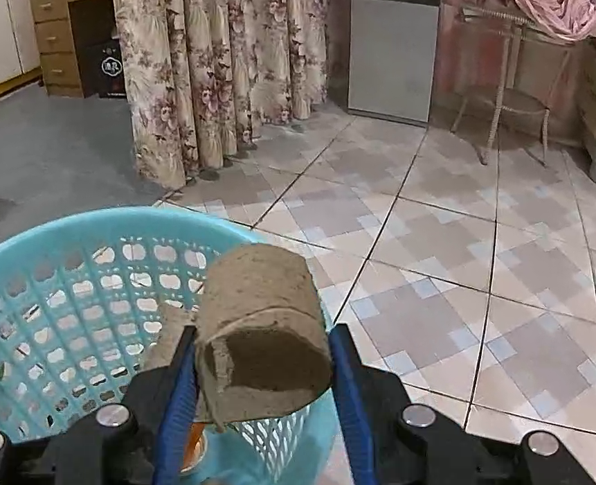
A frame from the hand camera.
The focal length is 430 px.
the spot at pixel (61,162) vs the spot at pixel (30,339) nearer camera: spot at pixel (30,339)
closest between the spot at pixel (247,79) and the spot at pixel (178,38): spot at pixel (178,38)
distant one of the spot at pixel (437,197), the spot at pixel (382,122): spot at pixel (382,122)
the spot at pixel (53,409) depth value (centimetres): 29
range the spot at pixel (247,79) to the spot at pixel (30,339) (centimetres): 112
estimated 3D distance, the spot at pixel (437,197) to the spot at pixel (53,409) (centimetres): 115
point-to-point distance the spot at pixel (178,38)–the spot at pixel (61,162) (centimetres): 79
